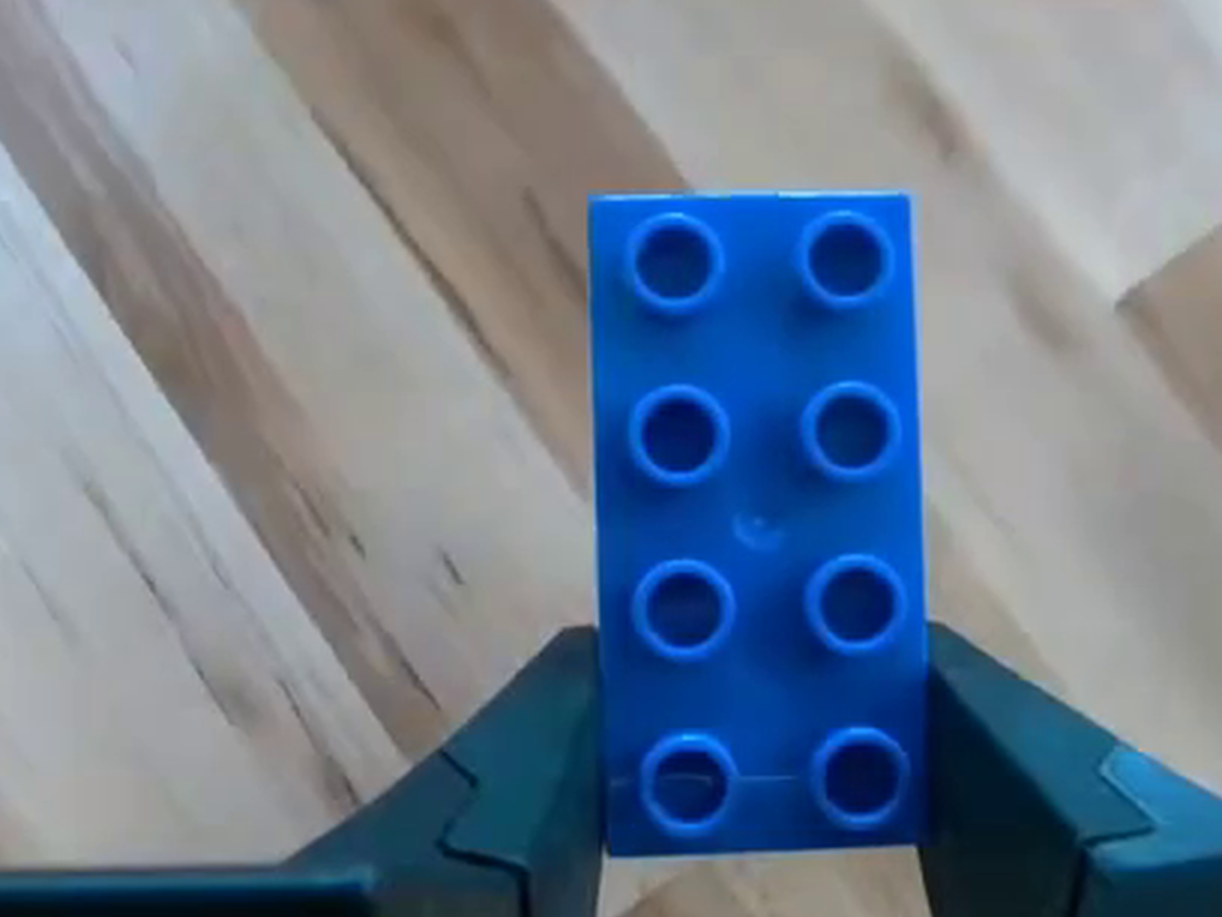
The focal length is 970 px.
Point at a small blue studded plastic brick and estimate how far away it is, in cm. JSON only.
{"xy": [750, 286], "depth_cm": 9.5}
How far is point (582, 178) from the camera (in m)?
0.159
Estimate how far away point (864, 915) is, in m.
0.144
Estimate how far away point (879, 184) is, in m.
0.160
